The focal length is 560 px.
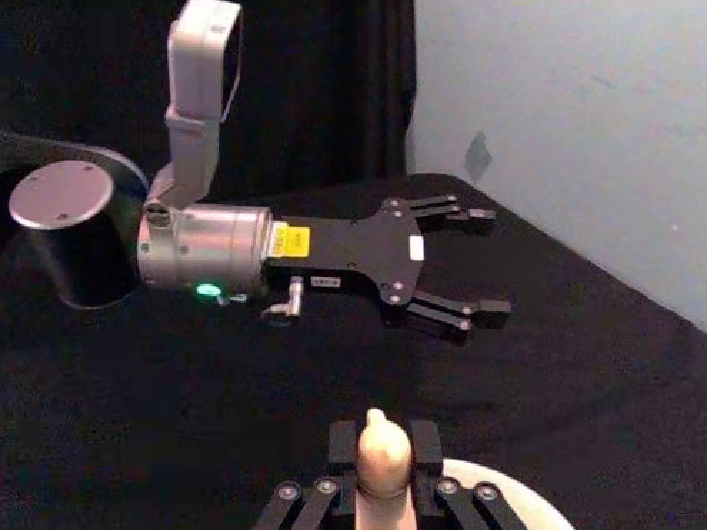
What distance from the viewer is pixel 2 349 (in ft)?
1.54

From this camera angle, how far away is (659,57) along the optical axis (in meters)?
0.48

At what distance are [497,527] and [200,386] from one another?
0.34 m

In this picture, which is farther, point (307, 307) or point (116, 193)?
point (307, 307)

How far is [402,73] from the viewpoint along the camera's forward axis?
0.90 metres

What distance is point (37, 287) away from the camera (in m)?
0.56

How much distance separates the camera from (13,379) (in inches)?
17.15

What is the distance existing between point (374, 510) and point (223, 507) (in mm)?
215

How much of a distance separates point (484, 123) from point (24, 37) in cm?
62.9

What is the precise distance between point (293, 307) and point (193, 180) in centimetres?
9.0

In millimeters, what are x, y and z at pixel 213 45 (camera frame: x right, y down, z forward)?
(-57, -90, 229)

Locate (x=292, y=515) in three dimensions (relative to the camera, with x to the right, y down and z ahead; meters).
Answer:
(-0.014, 0.057, 0.128)

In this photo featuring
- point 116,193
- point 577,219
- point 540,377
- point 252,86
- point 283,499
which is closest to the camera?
point 283,499

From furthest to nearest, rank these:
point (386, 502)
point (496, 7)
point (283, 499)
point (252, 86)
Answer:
point (252, 86), point (496, 7), point (386, 502), point (283, 499)

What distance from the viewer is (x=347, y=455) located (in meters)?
0.14

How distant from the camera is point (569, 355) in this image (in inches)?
18.13

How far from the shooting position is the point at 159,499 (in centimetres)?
34.0

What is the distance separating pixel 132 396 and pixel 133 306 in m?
0.14

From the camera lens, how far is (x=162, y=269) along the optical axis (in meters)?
0.33

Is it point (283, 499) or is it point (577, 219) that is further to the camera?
point (577, 219)

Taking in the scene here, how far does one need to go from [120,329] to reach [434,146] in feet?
1.90

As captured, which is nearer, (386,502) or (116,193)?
(386,502)

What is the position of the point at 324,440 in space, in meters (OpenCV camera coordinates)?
(-0.020, 0.120, 0.386)
